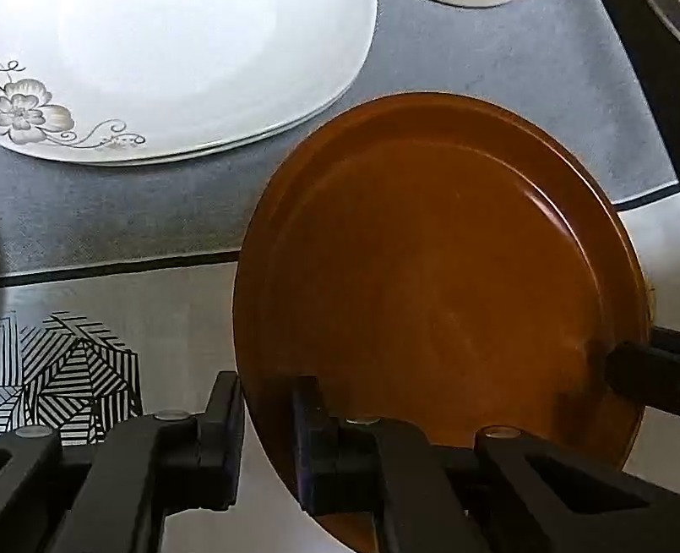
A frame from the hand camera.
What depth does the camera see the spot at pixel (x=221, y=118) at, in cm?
27.0cm

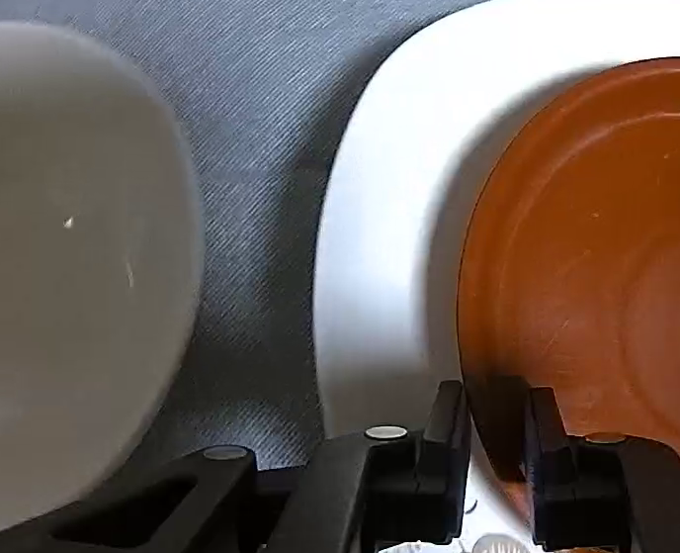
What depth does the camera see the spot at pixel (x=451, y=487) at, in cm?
9.9cm

